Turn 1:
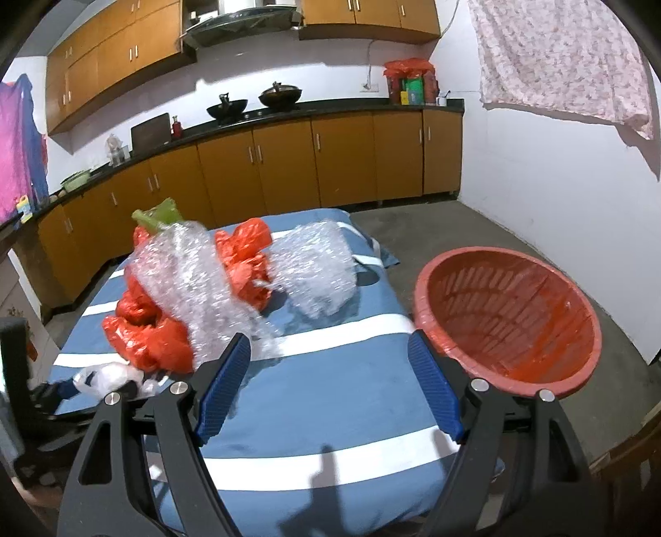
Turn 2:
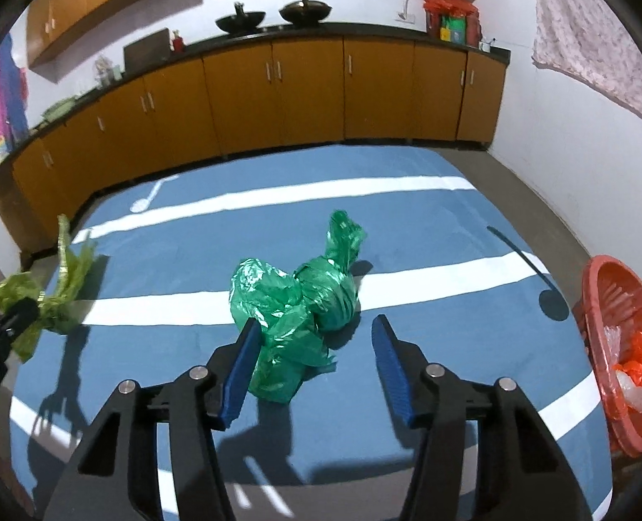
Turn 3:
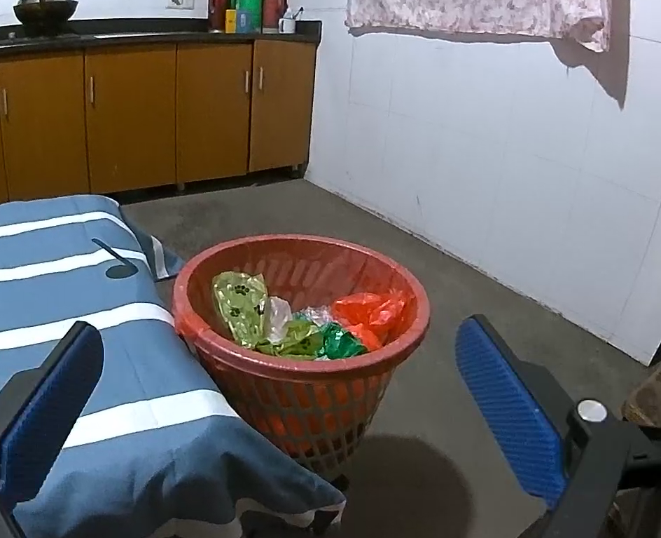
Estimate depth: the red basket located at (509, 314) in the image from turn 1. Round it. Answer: Close to 0.4 m.
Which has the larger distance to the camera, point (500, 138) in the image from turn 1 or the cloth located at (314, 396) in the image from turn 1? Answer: Point (500, 138) in the image from turn 1 is further.
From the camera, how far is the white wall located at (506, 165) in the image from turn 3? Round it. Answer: It's about 1.4 m away.
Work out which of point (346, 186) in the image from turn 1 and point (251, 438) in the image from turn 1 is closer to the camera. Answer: I'd say point (251, 438) in the image from turn 1.
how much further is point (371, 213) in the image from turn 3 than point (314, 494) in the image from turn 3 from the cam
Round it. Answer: Something like 1.7 m.
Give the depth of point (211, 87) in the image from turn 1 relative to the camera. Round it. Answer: The camera is 1.6 m from point (211, 87) in the image from turn 1.
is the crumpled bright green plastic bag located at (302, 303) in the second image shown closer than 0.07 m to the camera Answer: no
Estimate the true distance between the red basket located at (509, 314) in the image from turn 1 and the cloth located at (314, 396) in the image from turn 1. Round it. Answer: Roughly 0.4 m in a straight line.
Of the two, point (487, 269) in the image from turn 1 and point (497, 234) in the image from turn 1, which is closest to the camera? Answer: That's point (487, 269) in the image from turn 1.
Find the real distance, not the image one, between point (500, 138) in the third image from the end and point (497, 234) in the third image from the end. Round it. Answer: 0.7 m or so.
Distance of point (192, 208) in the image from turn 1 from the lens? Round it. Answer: Close to 1.6 m.
